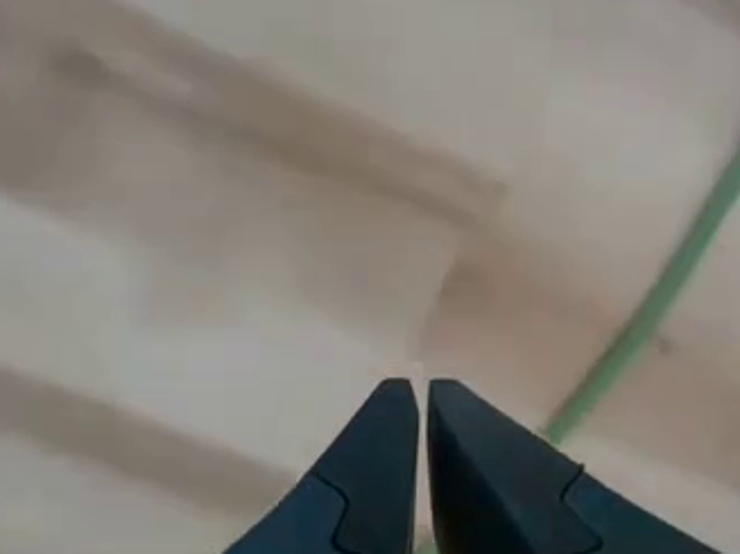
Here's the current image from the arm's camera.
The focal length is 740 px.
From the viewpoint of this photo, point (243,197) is 0.198 m away.
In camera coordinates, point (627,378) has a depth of 0.213 m.
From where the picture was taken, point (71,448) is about 0.207 m away.
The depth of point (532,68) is 0.197 m.
